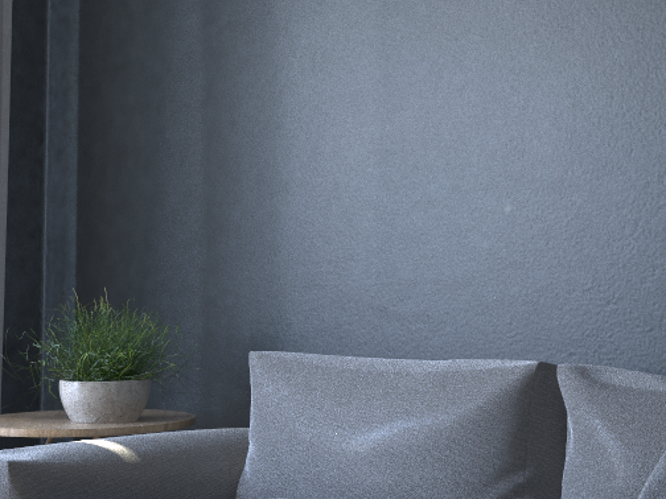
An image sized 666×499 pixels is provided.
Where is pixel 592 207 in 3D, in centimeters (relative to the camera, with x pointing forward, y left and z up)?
(254, -57, 9)

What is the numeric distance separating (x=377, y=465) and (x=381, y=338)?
23.2 inches

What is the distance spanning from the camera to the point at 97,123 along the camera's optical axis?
388 centimetres

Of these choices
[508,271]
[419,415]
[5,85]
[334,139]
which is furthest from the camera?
[5,85]

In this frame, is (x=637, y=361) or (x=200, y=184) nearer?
(x=637, y=361)

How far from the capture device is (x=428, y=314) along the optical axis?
2853mm

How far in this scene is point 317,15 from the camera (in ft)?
10.4

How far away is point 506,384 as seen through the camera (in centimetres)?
228

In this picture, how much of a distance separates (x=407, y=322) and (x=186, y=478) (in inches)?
25.5

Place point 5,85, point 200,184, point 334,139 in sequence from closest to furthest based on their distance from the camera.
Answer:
point 334,139 → point 200,184 → point 5,85

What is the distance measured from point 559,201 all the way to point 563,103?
219mm

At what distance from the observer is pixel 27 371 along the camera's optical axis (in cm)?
401

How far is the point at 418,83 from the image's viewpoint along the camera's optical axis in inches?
114

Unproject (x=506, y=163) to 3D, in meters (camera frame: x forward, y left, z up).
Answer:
(2.70, -0.40, 0.20)

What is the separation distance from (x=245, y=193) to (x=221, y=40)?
47 cm

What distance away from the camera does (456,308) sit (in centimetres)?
279

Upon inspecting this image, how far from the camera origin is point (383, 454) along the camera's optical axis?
241cm

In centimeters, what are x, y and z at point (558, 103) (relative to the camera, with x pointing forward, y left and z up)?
(261, -51, 33)

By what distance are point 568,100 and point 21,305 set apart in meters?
2.19

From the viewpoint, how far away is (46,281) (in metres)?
4.06

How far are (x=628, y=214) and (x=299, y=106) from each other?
1.07 metres

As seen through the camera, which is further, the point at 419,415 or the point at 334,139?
the point at 334,139

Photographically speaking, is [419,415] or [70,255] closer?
[419,415]
